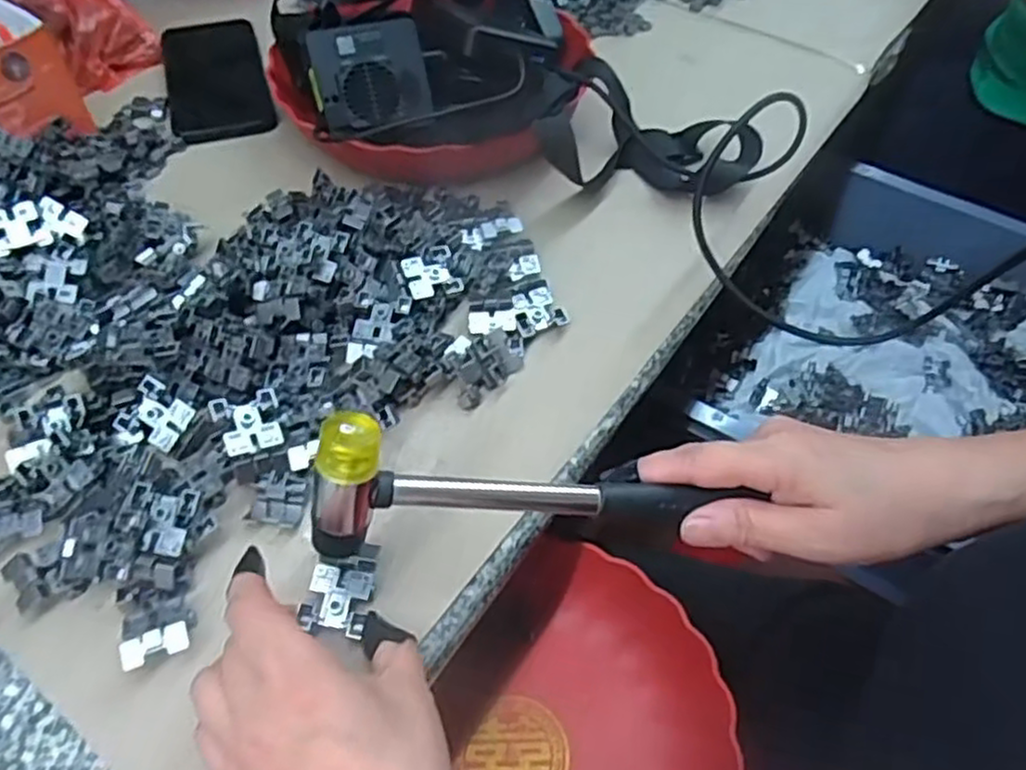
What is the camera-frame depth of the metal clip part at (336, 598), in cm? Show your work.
Edge pixels: (357, 556), (357, 640)
Actual size parallel to the image plane ≈ 3.9 cm
Size in the image = 640 − 556 = 84 px
Focal length ≈ 730 px
Depth = focal length × actual size / size in the image = 730 × 3.9 / 84 = 33.9 cm
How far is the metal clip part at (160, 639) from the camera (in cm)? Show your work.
Edge pixels: (117, 649), (194, 620)
Actual size parallel to the image plane ≈ 3.7 cm
Size in the image = √((194 − 117)² + (649 − 620)²) = 82 px
Depth = focal length × actual size / size in the image = 730 × 3.7 / 82 = 32.9 cm
